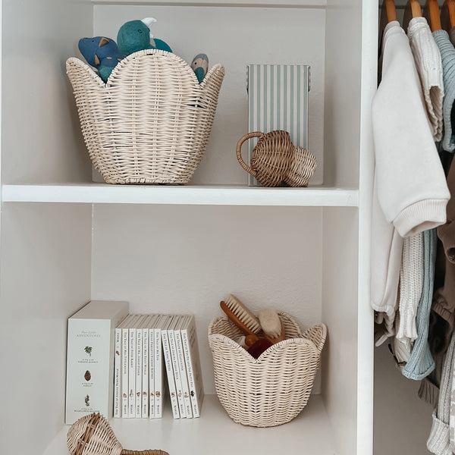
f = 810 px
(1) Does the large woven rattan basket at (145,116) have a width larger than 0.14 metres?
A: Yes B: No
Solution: A
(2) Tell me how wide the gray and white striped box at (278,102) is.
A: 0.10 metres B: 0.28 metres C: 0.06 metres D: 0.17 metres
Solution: A
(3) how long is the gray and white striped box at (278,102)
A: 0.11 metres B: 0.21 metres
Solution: B
